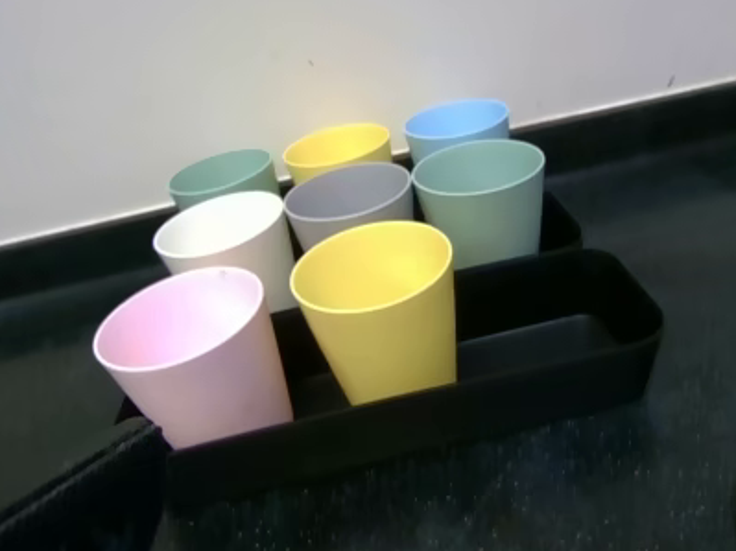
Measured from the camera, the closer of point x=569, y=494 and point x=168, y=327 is point x=569, y=494.
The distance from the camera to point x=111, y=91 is 46.4 cm.
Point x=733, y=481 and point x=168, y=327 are 26.0 cm apart.
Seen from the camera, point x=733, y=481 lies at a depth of 23.3 cm.
